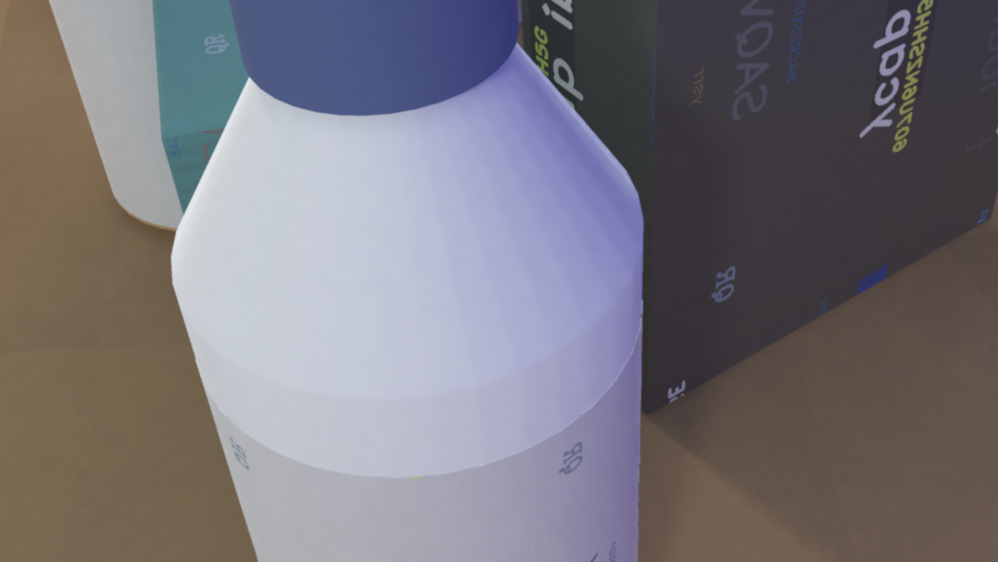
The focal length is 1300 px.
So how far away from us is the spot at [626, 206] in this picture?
That's 15.3 cm.
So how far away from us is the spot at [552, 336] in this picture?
That's 14.0 cm.
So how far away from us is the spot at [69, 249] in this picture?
That's 30.1 cm.
